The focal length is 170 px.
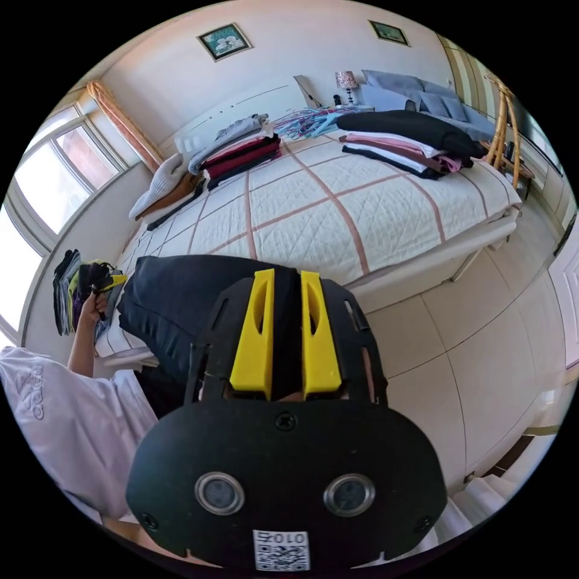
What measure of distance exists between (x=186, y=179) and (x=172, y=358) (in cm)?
70.3

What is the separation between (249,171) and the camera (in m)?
0.515

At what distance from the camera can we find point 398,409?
1.602 feet

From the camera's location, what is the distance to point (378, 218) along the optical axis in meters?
0.248

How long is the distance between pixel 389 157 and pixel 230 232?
0.413m

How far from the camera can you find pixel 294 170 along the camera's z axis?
0.399 meters

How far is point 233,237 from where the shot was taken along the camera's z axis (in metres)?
0.329

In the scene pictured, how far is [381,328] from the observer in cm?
66.6

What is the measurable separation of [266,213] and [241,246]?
0.091m

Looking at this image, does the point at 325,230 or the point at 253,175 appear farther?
the point at 253,175

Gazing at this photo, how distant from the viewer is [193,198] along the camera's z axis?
58.4cm

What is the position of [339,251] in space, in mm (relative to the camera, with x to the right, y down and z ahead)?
(82, -71, 268)

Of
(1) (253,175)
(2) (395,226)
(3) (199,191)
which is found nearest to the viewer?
(2) (395,226)

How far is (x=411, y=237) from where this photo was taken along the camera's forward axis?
245mm

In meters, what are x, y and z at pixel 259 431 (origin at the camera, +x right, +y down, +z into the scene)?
(-0.010, 0.042, 0.042)

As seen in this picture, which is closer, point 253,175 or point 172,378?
point 172,378

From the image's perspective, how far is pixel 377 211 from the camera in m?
0.249

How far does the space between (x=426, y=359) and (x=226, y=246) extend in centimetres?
81.7

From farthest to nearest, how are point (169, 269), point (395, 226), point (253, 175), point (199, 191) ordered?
point (199, 191), point (253, 175), point (169, 269), point (395, 226)

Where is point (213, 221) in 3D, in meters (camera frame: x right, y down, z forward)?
(-0.205, -0.195, 0.399)

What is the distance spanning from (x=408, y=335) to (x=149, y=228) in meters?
1.313

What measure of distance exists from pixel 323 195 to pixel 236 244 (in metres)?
0.201

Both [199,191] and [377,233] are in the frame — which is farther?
[199,191]
